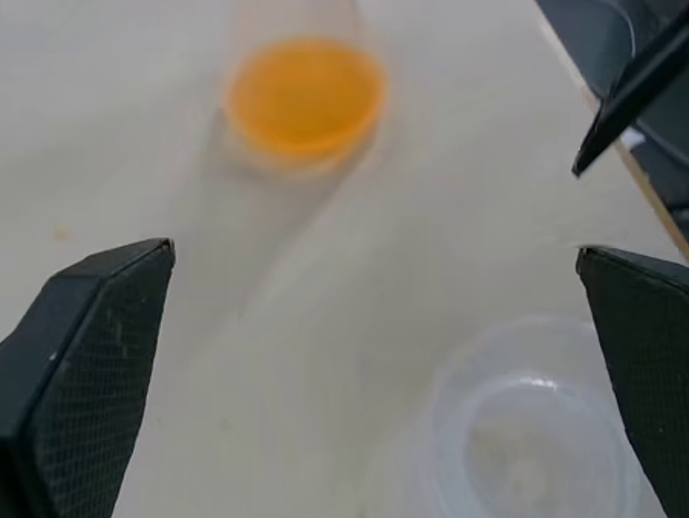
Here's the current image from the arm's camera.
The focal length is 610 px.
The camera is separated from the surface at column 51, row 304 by 7.1 cm.
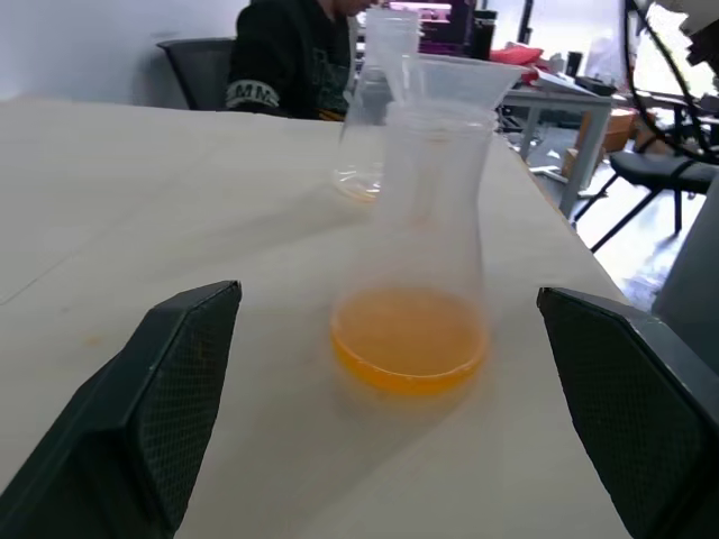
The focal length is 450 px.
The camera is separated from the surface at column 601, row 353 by 7.7 cm.
